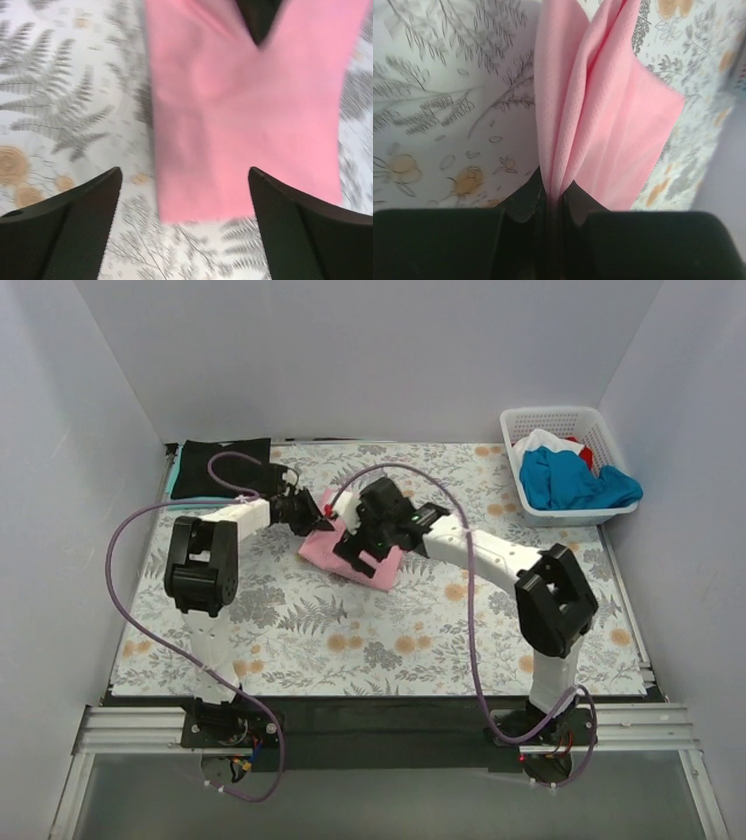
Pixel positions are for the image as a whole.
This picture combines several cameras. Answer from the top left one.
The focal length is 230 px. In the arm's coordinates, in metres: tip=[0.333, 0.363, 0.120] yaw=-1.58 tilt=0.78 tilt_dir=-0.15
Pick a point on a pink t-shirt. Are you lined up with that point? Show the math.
Pink t-shirt: at (244, 105)
Where the gripper would land if lowered vertically: (173, 151)
Gap right in the picture ≈ 0.077 m
Gap up in the picture ≈ 0.049 m
Picture right, in the arm's axes = (cos(yaw), sin(yaw)) = (cos(-1.58), sin(-1.58)) = (-0.009, -1.000)
Picture up, in the arm's axes = (-sin(yaw), cos(yaw)) = (1.000, -0.009)
Move = gap right * picture right + gap up * picture up = 0.077 * (-0.009, -1.000) + 0.049 * (1.000, -0.009) = (0.048, -0.077) m
Goal = tip + move = (0.333, 0.363) + (0.048, -0.077) = (0.381, 0.286) m
Distance to move = sqrt(0.048^2 + (-0.077)^2) = 0.091 m
Lined up (within 0.02 m)? 0.091 >= 0.02, so no
